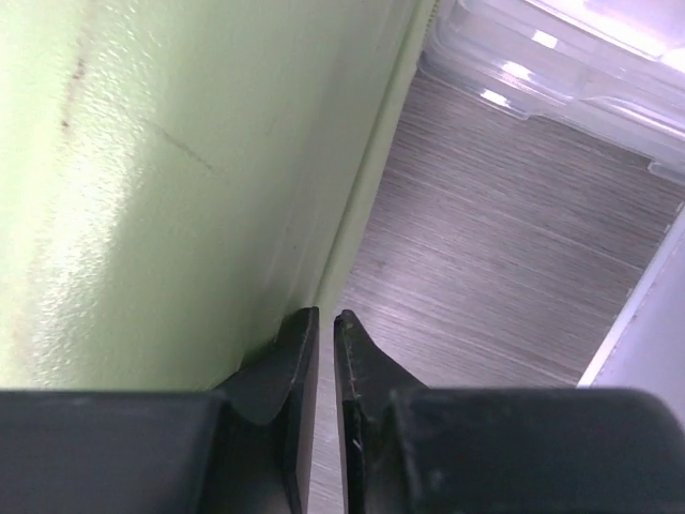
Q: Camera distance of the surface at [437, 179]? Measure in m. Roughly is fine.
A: ~0.30 m
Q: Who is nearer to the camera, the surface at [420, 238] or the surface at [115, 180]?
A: the surface at [115, 180]
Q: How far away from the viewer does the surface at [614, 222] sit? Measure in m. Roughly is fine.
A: ~0.30 m
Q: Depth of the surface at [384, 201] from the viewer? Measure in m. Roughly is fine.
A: ~0.30 m
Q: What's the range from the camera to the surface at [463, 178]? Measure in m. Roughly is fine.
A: ~0.30 m
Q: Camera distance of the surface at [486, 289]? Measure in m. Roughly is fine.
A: ~0.31 m
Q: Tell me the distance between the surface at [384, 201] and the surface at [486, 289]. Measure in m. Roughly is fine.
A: ~0.09 m
